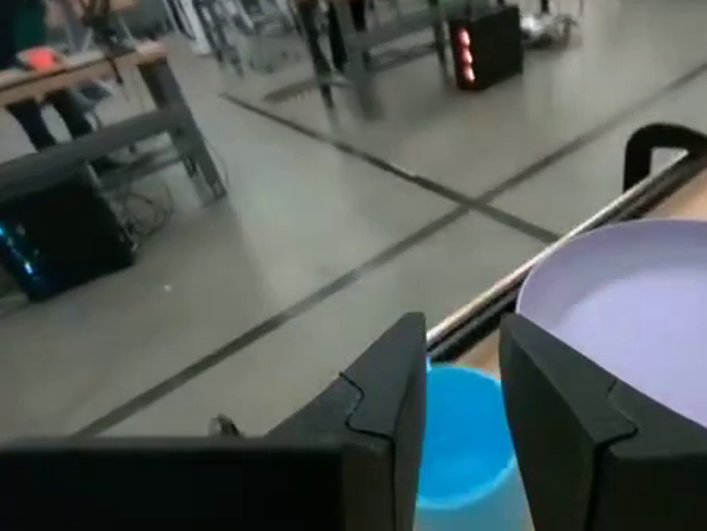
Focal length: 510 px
Which side of the blue mug would you tap to send it toward the middle of the picture, right or left? Answer: Right
After spinning the image half a turn, is the blue mug on the left-hand side? Answer: Yes
